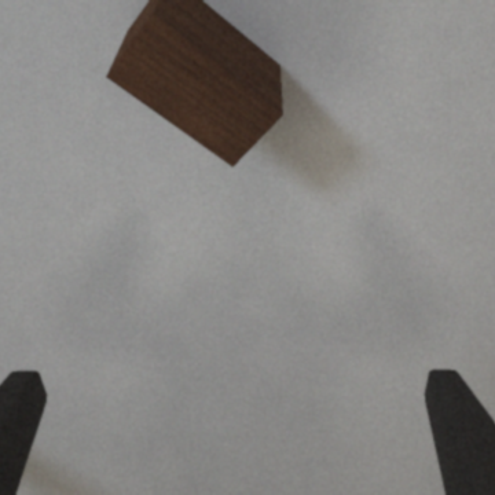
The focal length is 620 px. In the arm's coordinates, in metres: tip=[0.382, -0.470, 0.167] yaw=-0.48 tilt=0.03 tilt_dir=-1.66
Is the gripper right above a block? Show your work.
Block: pixel (200, 76)
Going straight down, the gripper lands at: (250, 26)
Error right in the picture ≈ -0.021 m
Error up in the picture ≈ -0.002 m
Picture right, in the arm's axes = (cos(yaw), sin(yaw)) = (cos(-0.48), sin(-0.48)) = (0.887, -0.462)
Picture up, in the arm's axes = (-sin(yaw), cos(yaw)) = (0.462, 0.887)
Move = error right × picture right + error up × picture up = -0.021 × (0.887, -0.462) + (-0.002) × (0.462, 0.887) = (-0.020, 0.008) m
Goal = tip + move = (0.382, -0.470) + (-0.020, 0.008) = (0.362, -0.462) m
Length of the move = √((-0.020)² + 0.008²) = 0.022 m
Lined up (within 0.02 m)? 0.022 ≥ 0.02, so no
